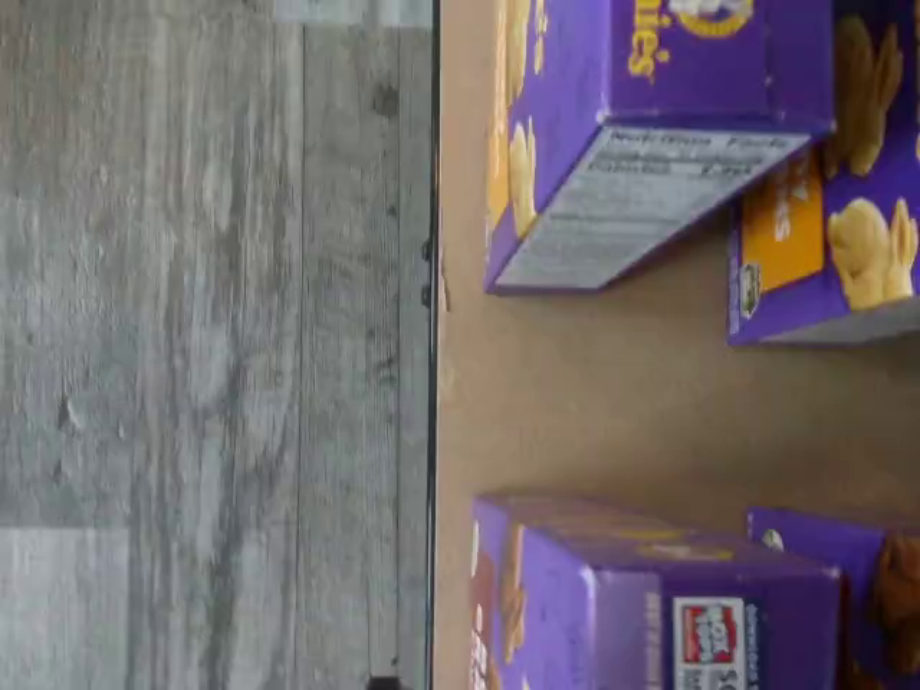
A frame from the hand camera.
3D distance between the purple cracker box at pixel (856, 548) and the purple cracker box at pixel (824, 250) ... 3.8 in
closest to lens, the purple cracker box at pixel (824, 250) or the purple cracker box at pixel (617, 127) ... the purple cracker box at pixel (617, 127)
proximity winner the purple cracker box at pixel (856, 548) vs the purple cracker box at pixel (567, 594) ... the purple cracker box at pixel (567, 594)
